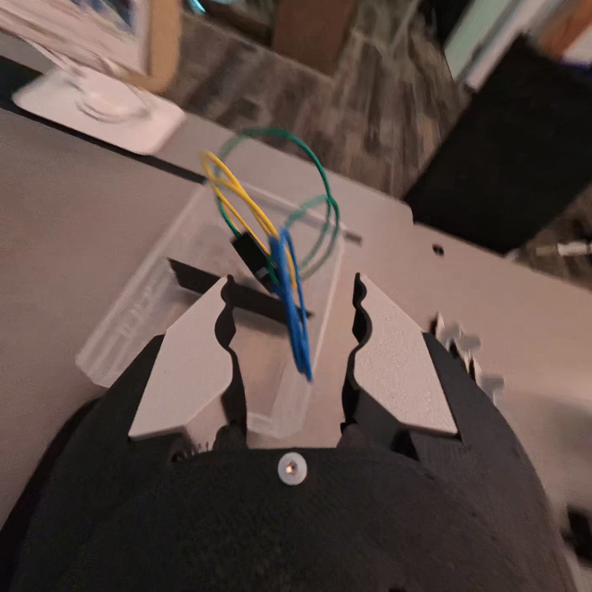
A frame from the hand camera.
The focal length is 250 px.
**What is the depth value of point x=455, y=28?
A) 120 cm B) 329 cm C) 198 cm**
B

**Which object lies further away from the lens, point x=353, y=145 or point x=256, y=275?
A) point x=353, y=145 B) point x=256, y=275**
A

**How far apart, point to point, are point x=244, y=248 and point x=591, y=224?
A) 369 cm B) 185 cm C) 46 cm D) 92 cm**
A

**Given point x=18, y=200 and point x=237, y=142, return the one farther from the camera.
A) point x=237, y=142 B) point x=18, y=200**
A

